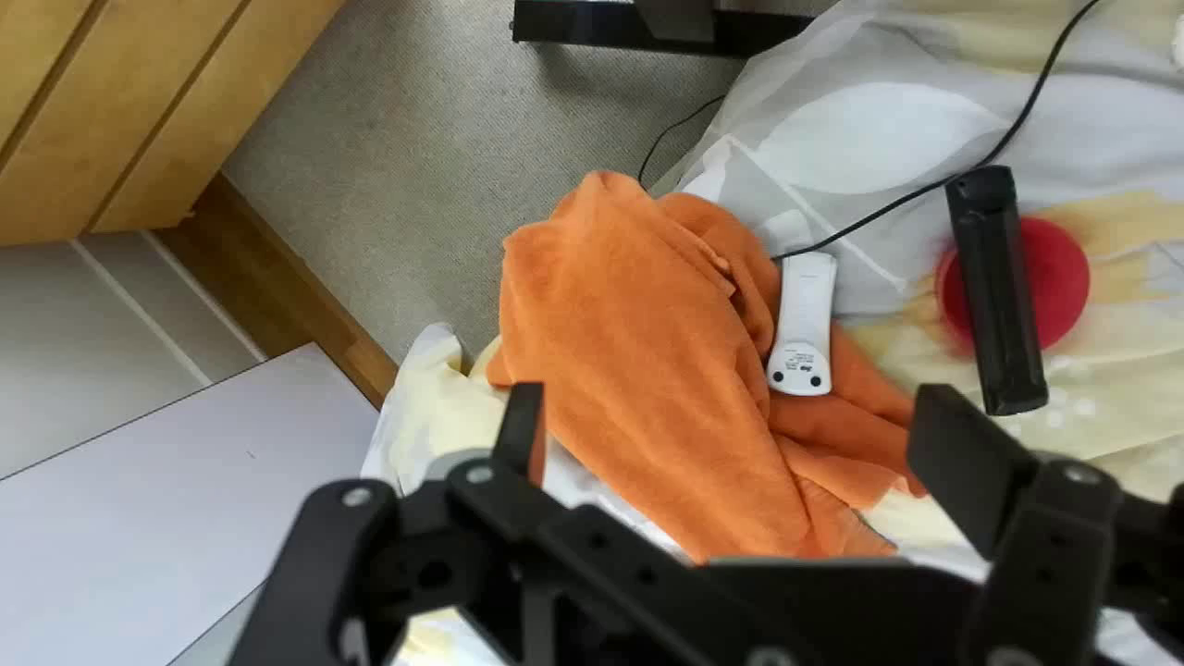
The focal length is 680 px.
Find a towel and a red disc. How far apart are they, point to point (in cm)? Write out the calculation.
Towel: at (637, 352), depth ≈ 60.6 cm
Red disc: at (1059, 282), depth ≈ 56.4 cm
Gap in the image plane ≈ 35.3 cm
Depth gap = 60.6 - 56.4 = 4.2 cm
Total distance = sqrt(gap in the image plane^2 + depth gap^2) = sqrt(35.3^2 + 4.2^2) = 35.5 cm
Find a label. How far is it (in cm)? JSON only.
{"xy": [800, 361], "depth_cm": 61.6}
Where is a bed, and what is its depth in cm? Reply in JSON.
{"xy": [888, 139], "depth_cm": 58.8}
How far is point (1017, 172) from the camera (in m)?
0.580
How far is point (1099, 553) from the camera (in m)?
0.089
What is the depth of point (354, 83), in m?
1.420
